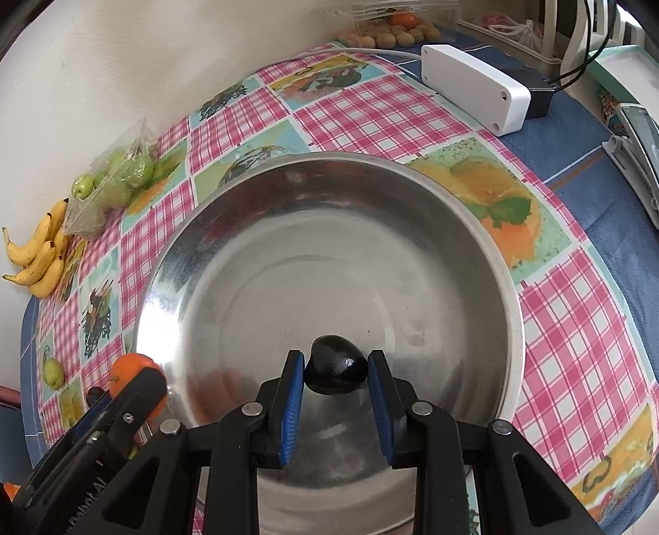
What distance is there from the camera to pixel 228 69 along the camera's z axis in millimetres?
322

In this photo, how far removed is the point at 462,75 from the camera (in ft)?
0.561

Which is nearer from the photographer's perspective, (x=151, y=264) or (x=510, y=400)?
(x=510, y=400)

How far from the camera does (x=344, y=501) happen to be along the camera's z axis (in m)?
0.104

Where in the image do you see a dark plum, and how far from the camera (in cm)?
(334, 370), 11.3 cm

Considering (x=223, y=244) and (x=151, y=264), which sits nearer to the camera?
(x=223, y=244)

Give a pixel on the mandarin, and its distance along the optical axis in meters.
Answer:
(129, 367), 0.110 meters

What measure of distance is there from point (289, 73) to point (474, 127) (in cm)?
26.4

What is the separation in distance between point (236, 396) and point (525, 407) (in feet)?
0.568

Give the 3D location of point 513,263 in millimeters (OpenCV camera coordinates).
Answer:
(111, -4, 137)

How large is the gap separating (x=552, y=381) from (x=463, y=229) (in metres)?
0.102

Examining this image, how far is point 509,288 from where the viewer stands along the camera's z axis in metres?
0.103

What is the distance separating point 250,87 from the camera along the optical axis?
0.316 meters

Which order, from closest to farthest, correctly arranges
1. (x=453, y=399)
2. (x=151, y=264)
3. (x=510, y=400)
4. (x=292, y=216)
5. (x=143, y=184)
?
(x=510, y=400) → (x=453, y=399) → (x=292, y=216) → (x=151, y=264) → (x=143, y=184)

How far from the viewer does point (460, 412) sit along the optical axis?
10.6cm

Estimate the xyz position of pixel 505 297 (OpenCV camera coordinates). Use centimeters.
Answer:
(7.9, 1.2, 10.2)

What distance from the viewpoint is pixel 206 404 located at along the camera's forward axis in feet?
0.499

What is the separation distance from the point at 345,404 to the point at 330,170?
0.141m

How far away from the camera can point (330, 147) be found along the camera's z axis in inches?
8.40
